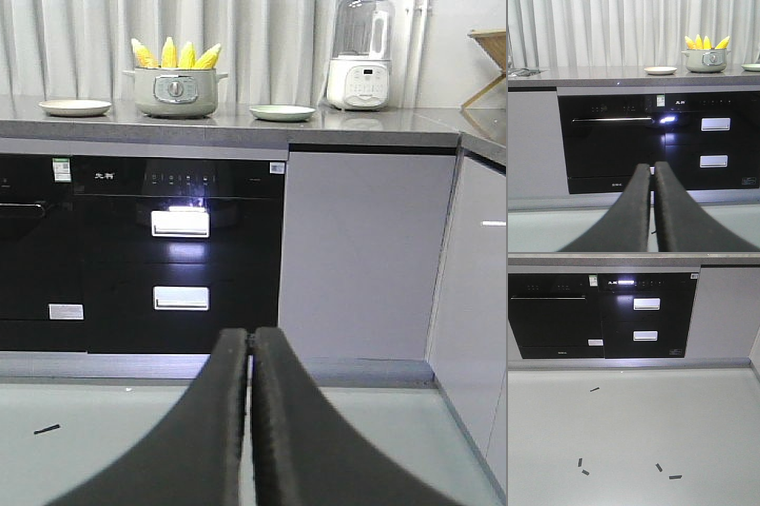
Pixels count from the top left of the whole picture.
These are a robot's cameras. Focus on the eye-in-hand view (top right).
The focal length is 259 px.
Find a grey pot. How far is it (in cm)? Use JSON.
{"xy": [705, 60], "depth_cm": 145.1}
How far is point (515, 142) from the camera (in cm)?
144.3
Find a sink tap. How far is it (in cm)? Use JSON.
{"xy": [508, 49], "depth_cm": 185.9}
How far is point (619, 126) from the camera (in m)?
1.45
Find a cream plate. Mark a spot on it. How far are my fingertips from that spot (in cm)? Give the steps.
Where the fingertips would meet: at (651, 179), depth ≈ 12.0 cm
Cream plate: at (660, 70), depth ≈ 156.6 cm
Ahead = object depth - fingertip depth = 156.6 - 12.0 = 144.6 cm
Right of the fingertips ≈ 5.4 cm
Down from the fingertips ≈ -29.6 cm
Distance = sqrt(ahead^2 + right^2 + down^2) = sqrt(144.6^2 + 5.4^2 + (-29.6)^2) = 147.7 cm
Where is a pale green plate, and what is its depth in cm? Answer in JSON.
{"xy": [758, 67], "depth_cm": 153.1}
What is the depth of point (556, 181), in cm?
153.2
